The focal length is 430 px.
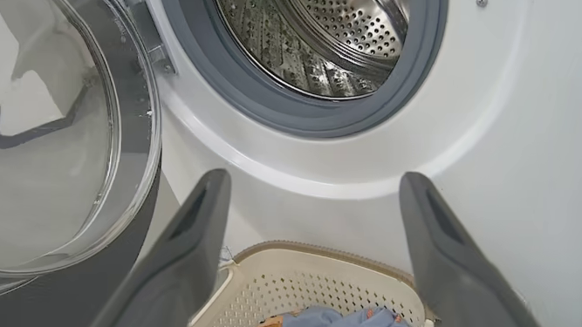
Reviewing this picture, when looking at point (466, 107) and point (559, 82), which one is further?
point (466, 107)

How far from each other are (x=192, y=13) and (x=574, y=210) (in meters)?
0.449

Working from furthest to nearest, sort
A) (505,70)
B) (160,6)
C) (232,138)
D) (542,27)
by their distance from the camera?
(232,138) > (160,6) > (505,70) > (542,27)

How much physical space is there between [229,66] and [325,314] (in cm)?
34.2

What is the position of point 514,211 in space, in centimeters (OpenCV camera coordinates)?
(21.3, 4.6, 41.3)

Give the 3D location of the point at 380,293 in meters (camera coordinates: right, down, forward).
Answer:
(0.108, 0.158, 0.541)

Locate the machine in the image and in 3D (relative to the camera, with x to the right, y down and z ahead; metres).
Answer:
[313,182], at (0.028, 0.025, 0.550)

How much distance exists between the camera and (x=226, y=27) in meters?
0.561

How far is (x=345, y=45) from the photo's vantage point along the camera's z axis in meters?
0.763

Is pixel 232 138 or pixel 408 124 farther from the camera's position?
pixel 232 138

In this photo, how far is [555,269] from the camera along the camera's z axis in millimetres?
431

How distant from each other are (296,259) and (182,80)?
28.5 centimetres

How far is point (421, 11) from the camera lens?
1.157ft

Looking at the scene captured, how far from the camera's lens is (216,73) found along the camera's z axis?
1.727 feet

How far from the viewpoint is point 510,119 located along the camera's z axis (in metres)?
0.358

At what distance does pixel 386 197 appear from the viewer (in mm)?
486

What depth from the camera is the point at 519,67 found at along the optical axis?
0.330 m

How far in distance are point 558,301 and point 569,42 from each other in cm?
28.9
